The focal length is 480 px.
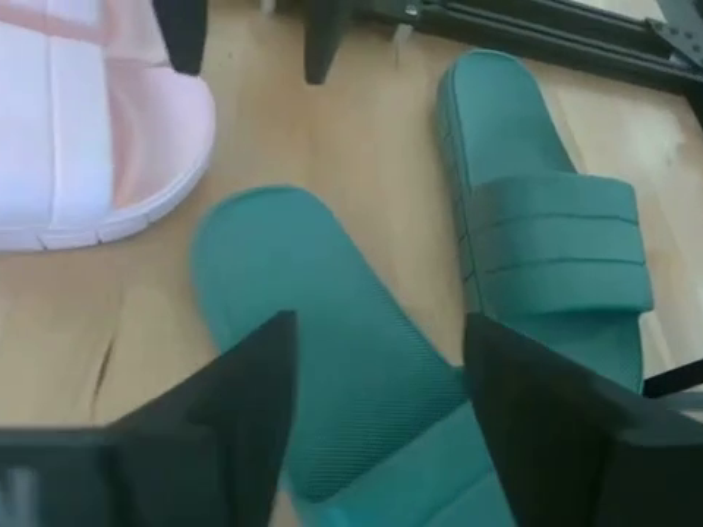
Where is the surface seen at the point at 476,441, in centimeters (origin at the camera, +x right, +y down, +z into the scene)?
(4.7, 6.7, 17.9)

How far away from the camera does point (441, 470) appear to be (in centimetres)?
17.1

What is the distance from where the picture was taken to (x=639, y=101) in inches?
17.38

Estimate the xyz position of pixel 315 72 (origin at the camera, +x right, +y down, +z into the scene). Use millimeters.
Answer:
(-10, -55, 135)

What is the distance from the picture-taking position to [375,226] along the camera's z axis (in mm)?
287

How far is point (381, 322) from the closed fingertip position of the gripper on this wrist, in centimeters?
12.2

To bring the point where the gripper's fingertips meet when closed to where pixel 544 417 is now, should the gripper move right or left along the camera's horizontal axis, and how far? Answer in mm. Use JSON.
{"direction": "right", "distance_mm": 22}

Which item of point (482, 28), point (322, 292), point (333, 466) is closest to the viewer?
point (333, 466)

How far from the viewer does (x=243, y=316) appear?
0.701 ft

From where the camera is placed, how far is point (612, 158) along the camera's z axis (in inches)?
15.30

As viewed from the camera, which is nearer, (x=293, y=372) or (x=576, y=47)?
(x=293, y=372)

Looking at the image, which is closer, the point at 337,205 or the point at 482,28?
the point at 337,205

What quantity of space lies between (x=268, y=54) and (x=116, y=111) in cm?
13.6

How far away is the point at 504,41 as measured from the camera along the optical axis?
1.330 ft

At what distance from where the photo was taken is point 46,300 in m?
0.211

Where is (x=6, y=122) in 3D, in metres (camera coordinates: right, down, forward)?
(-0.139, -0.057, 0.185)

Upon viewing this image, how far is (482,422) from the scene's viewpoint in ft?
0.315

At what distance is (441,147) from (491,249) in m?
0.105

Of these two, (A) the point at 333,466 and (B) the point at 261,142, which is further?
(B) the point at 261,142

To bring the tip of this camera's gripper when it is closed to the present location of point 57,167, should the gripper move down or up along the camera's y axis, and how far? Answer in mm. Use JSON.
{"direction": "up", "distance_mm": 58}

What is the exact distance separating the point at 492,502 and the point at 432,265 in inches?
5.57

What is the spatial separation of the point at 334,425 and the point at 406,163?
0.603 ft

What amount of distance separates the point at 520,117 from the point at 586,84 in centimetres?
15.5

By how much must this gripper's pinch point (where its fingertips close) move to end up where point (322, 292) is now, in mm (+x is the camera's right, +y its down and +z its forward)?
(-21, -4, 120)

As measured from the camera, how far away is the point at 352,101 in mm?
331

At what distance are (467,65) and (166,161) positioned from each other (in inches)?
8.69

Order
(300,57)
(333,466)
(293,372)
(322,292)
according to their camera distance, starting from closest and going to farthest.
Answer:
(293,372), (333,466), (322,292), (300,57)
